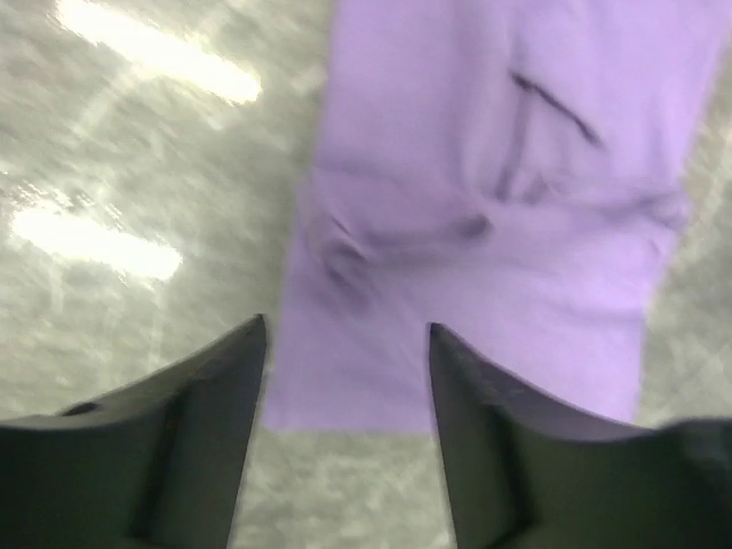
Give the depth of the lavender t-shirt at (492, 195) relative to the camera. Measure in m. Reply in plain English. The camera sees the lavender t-shirt at (492, 195) at a depth of 0.257 metres.
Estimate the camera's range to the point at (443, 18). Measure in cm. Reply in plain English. Along the camera's viewing axis, the point at (443, 18) is 22.0 centimetres out.
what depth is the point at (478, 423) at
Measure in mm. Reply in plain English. In this image, the depth of the point at (478, 423) is roughly 82 millimetres.
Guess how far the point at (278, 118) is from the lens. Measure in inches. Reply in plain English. The point at (278, 118) has a depth from the camera of 8.5 inches.
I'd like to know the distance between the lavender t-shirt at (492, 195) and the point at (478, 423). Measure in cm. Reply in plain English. From the lavender t-shirt at (492, 195) to the point at (478, 423) it is 19.7 centimetres.
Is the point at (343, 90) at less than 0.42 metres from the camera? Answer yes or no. Yes.
